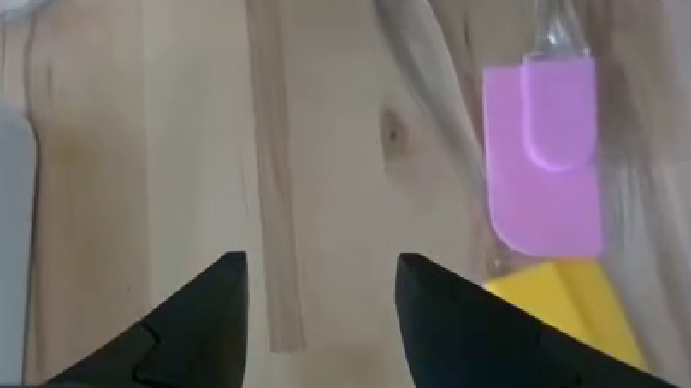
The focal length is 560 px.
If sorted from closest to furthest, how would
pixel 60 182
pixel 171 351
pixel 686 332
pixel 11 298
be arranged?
1. pixel 171 351
2. pixel 686 332
3. pixel 11 298
4. pixel 60 182

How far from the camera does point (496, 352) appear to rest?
7.1 cm

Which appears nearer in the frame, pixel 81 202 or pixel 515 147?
pixel 515 147

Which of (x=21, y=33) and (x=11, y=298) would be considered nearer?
(x=11, y=298)

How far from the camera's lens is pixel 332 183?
0.19m

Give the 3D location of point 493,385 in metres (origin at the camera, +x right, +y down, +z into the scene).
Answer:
(0.018, 0.024, 0.072)

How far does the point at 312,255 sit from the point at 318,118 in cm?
4.7

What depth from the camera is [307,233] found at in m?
0.19

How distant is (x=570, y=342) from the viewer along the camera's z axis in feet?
0.24

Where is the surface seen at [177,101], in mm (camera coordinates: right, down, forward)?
(-64, -35, 203)

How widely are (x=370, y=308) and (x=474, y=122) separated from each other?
2.66 inches

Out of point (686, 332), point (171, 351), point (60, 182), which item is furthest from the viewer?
point (60, 182)

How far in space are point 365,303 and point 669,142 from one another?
100mm

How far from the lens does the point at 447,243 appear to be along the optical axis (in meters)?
0.18

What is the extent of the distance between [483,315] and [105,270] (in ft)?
0.52

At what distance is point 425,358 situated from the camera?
9.3 cm

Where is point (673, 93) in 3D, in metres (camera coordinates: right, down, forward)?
(0.094, -0.030, 0.173)

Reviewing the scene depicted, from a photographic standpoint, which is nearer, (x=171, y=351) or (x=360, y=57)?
(x=171, y=351)

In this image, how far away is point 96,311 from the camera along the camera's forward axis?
19.5cm

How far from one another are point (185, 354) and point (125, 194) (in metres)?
0.15

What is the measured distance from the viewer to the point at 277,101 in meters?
0.20

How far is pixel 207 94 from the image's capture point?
0.20m

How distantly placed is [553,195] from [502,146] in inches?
0.79
